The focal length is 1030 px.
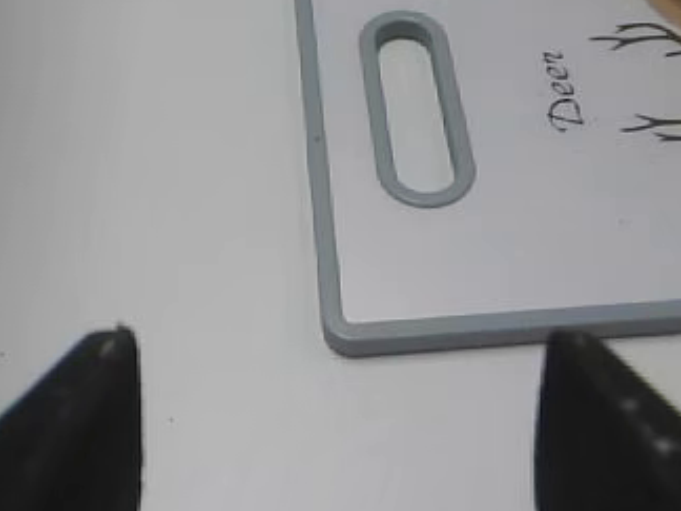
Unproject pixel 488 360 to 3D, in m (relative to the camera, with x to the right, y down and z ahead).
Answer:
(0.053, 0.037, 0.380)

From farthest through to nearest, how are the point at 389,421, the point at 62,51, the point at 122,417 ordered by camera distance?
the point at 62,51 > the point at 389,421 > the point at 122,417

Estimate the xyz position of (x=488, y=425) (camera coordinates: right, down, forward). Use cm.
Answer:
(5.1, 5.8, 36.6)

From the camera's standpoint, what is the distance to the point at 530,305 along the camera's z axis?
0.388 metres

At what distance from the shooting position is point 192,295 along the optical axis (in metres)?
0.396

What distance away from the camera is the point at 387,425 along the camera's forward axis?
14.44 inches

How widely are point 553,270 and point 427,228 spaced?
5.0 cm

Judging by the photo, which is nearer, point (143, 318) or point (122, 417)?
point (122, 417)

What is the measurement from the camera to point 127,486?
11.4 centimetres

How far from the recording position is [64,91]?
0.454 meters

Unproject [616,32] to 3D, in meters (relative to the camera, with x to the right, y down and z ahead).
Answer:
(0.126, -0.101, 0.465)

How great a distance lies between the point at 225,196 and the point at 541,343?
0.450ft

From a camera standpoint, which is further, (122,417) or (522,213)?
(522,213)

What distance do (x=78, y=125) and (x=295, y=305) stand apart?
0.433ft

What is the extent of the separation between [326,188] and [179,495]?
133mm

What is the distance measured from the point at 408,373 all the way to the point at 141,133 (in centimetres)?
15.8

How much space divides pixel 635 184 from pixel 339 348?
0.140 metres

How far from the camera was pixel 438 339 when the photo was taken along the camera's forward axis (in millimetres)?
381

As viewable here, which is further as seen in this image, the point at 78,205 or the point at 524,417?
the point at 78,205

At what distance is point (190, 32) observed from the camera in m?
0.474

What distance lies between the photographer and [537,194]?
1.366 feet

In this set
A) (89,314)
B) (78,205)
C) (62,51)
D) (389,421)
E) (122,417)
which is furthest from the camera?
(62,51)

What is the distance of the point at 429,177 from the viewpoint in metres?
0.423
